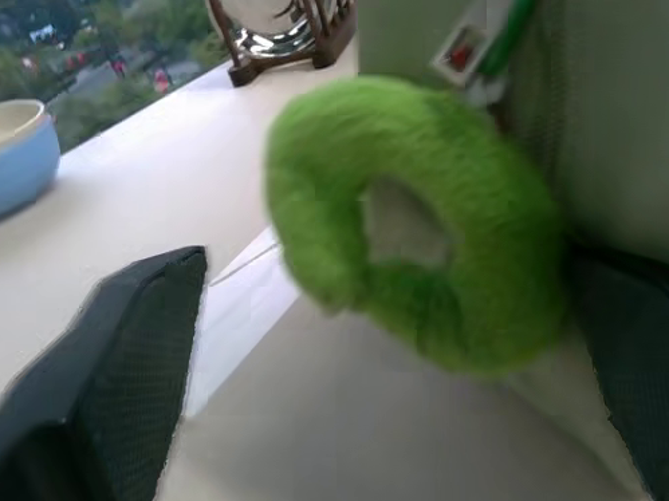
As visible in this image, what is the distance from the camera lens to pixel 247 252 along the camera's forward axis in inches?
10.11

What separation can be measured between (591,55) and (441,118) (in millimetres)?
26

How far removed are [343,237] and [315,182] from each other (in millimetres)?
13

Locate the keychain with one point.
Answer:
(416, 223)

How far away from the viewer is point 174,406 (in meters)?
0.082

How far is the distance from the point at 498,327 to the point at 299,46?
0.520 meters

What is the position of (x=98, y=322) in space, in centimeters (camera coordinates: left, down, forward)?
(3.0, 0.9, 6.9)

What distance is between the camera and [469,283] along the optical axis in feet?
0.317

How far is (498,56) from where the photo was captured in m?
0.092

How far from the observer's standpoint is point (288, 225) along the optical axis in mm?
114

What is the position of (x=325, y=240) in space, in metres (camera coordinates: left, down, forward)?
(0.002, -0.002, 0.111)

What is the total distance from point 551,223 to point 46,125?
0.433 m

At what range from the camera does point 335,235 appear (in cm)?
11.1

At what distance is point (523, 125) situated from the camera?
95 millimetres

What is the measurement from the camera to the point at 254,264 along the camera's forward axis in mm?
247
